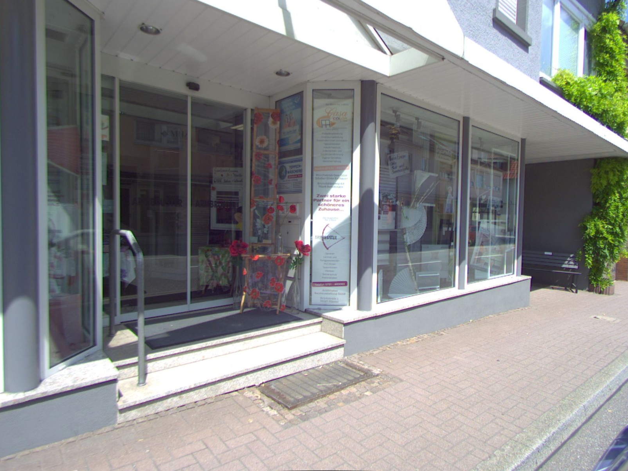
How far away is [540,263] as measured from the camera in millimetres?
9647

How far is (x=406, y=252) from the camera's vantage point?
5.95 m

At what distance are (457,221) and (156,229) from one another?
199 inches

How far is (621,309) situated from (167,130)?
8.54 metres

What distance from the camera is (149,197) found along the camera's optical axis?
13.0ft

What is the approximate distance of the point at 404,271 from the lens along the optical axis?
531cm

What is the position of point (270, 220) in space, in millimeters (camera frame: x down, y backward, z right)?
(-175, -4620, -510)

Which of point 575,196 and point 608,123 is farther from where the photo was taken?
point 575,196

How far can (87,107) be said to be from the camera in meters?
3.27

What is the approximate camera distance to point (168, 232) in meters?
6.84

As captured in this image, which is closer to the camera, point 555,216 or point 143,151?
point 143,151

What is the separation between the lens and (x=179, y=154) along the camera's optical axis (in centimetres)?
611

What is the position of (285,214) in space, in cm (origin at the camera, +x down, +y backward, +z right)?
(-23, -447, -33)

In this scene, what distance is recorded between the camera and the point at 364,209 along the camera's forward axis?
4236 millimetres

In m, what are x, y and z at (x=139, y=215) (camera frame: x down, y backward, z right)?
(-0.36, -7.41, -3.27)

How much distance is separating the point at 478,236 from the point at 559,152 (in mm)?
3364

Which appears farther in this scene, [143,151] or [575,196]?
[575,196]

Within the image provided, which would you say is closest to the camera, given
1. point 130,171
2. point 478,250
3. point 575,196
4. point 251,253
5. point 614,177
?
point 251,253

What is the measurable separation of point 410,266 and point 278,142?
2.37 meters

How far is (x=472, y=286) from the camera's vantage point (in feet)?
18.9

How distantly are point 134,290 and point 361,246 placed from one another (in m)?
3.19

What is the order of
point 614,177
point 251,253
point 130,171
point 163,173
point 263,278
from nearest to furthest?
1. point 251,253
2. point 263,278
3. point 163,173
4. point 130,171
5. point 614,177

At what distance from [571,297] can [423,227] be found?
4.17 metres
